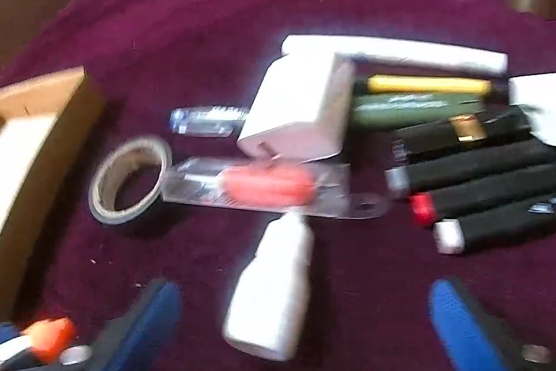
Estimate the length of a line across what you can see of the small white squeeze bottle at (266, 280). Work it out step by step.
Real span ≈ 2.8 cm
Opposite edges: (241, 273), (310, 294)
Span in pixels = sqrt((310 - 241)^2 + (294 - 273)^2) = 72 px
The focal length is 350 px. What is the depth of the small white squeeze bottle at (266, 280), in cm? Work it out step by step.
Distance from the camera = focal length * real span / span in pixels = 350 * 2.8 / 72 = 13.6 cm
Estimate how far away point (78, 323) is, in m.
0.150
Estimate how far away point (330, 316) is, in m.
0.135
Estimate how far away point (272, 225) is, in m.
0.151
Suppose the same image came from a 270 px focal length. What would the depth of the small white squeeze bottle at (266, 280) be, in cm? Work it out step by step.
Distance from the camera = focal length * real span / span in pixels = 270 * 2.8 / 72 = 10.5 cm
